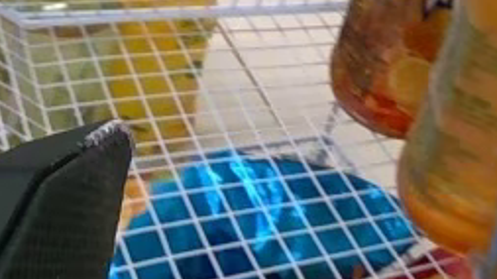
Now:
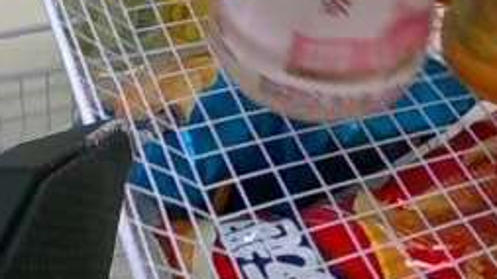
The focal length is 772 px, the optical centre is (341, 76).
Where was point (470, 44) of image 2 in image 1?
[427, 190]
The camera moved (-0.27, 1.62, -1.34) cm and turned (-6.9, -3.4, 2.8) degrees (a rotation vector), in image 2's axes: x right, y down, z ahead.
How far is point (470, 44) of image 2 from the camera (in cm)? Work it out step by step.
In image 1: (427, 190)
Lens distortion: small
With the camera's turn undone = (427, 190) rotated by (6.9, 3.4, -2.8) degrees = (476, 91)
Parallax in y = 91 - 44 = 47 px
Pixels from centre = 91 - 76 = 15 px
Depth = (focal length · move down - pixels from centre · move ahead) / parallax = (772 · 1.62 - 15 · (-1.34)) / 47 = (1250.64 - (-20.1)) / 47 = 1270.74 / 47 = 27.0 cm
